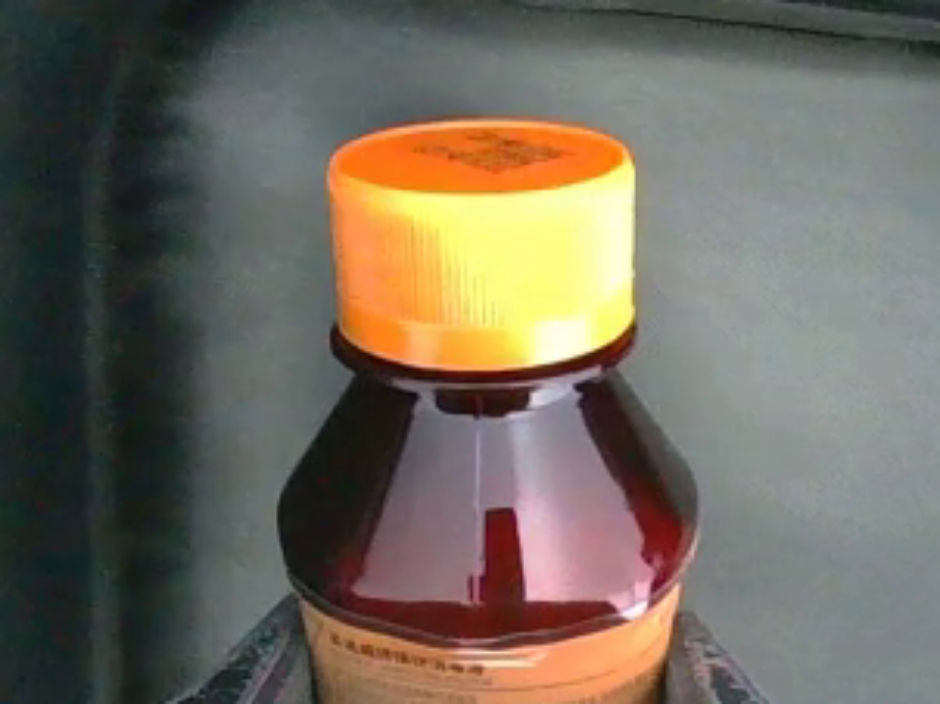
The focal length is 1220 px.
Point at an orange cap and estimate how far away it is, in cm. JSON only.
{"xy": [480, 228], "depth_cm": 10.7}
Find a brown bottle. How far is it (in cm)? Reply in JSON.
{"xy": [487, 515], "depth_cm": 11.6}
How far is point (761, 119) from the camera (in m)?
0.174
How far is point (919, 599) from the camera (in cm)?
20.5
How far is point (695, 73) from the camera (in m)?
0.170
